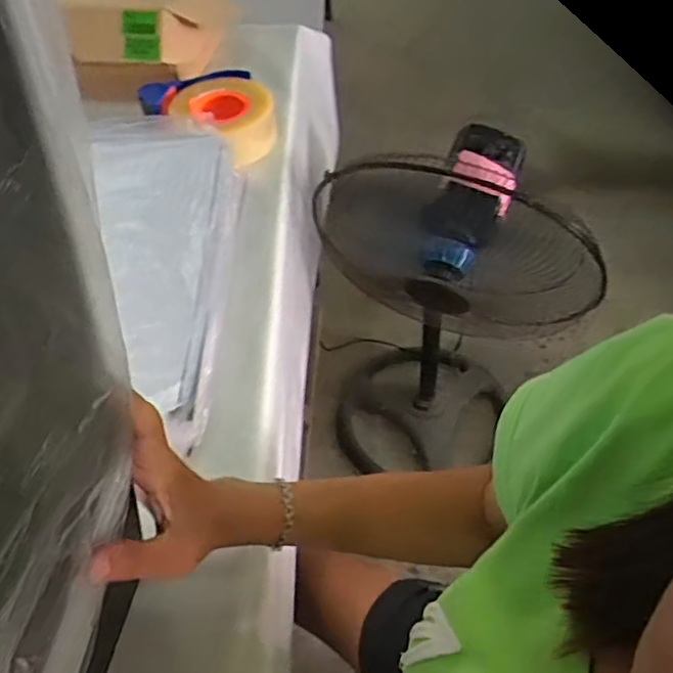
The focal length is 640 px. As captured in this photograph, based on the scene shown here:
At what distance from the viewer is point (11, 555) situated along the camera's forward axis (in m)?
0.218

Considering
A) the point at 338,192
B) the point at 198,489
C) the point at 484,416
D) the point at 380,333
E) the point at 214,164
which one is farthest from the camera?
the point at 380,333

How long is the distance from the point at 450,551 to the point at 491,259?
62.9 cm

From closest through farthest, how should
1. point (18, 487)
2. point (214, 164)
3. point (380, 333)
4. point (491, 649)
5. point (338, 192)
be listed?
1. point (18, 487)
2. point (491, 649)
3. point (214, 164)
4. point (338, 192)
5. point (380, 333)

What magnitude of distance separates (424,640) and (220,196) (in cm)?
52.5

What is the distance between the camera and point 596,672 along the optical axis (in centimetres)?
22.6

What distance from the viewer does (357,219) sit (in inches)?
35.90

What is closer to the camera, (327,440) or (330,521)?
(330,521)

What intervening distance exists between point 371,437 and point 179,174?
100.2 cm

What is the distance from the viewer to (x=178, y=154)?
29.64 inches

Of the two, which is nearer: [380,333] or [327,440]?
[327,440]

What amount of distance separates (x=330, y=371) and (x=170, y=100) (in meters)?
1.089

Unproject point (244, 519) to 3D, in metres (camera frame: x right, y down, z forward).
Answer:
(-0.058, 0.115, 0.405)

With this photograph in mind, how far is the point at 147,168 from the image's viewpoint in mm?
741

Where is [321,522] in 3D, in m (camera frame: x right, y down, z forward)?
(-0.010, 0.124, 0.431)

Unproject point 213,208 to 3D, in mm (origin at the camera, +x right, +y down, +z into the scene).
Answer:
(-133, -139, 695)

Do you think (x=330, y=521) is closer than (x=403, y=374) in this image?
Yes

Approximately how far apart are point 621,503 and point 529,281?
843mm

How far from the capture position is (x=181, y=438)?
541 millimetres

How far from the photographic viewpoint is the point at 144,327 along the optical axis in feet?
1.922

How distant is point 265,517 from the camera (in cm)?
41.4

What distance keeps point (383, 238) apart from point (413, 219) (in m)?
0.065

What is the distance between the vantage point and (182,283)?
631 millimetres
